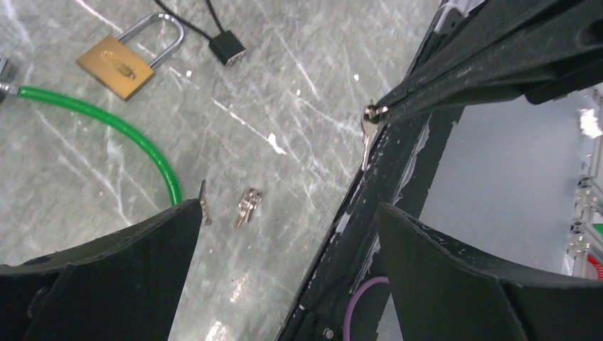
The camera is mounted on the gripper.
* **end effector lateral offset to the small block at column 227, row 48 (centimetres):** left 8
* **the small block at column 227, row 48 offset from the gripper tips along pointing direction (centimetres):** 27
